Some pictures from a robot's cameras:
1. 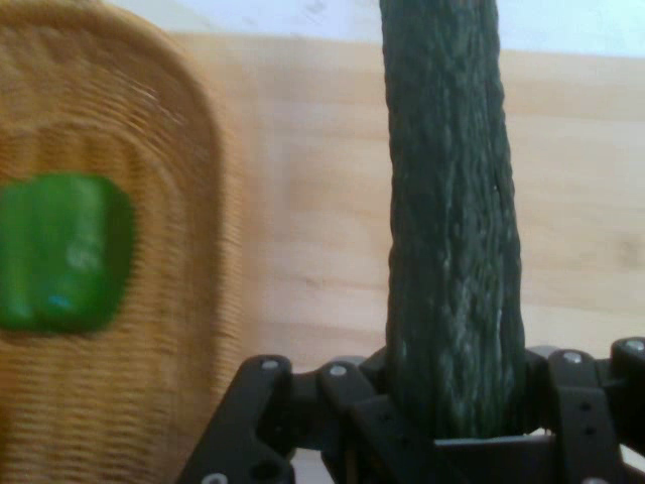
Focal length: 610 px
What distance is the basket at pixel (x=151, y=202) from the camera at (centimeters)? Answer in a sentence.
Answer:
Along the camera's viewing axis, the basket at pixel (x=151, y=202) is 36.0 cm out.
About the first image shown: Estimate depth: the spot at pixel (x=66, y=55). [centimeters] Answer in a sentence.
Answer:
Measured from the camera, the spot at pixel (x=66, y=55) is 37.2 cm away.
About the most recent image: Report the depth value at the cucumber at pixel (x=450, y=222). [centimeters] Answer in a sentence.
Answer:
The camera sees the cucumber at pixel (x=450, y=222) at a depth of 14.5 cm.
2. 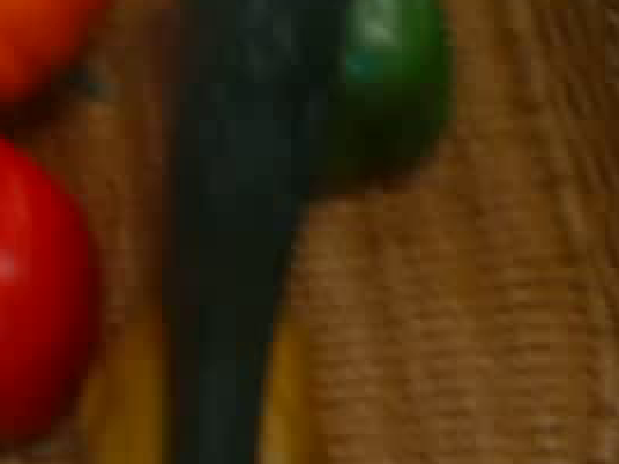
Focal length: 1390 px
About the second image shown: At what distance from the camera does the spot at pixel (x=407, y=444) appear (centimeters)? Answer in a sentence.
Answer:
The z-distance from the camera to the spot at pixel (x=407, y=444) is 35.5 cm.
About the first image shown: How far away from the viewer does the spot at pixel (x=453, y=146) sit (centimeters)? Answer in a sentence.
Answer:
The camera is separated from the spot at pixel (x=453, y=146) by 15.0 cm.
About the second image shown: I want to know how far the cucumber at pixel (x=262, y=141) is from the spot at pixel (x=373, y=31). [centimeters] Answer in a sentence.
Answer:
From the cucumber at pixel (x=262, y=141) to the spot at pixel (x=373, y=31) it is 5.2 cm.
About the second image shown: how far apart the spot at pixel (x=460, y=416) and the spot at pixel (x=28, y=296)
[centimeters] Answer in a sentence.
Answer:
The distance of the spot at pixel (x=460, y=416) from the spot at pixel (x=28, y=296) is about 11.2 cm.
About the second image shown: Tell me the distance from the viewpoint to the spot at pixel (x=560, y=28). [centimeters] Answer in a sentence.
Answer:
Seen from the camera, the spot at pixel (x=560, y=28) lies at a depth of 37.4 cm.
